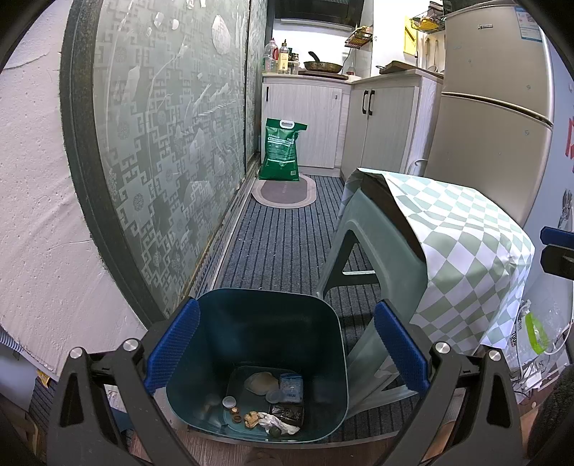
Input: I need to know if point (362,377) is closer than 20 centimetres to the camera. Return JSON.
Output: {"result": false}
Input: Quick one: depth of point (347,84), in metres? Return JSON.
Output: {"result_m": 1.169}
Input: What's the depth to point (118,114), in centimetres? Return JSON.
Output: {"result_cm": 19.9}
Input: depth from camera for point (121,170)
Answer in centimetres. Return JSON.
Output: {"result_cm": 24.0}
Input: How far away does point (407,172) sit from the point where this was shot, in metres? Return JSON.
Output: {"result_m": 0.650}
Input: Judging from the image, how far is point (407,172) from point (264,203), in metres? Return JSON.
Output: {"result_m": 0.750}
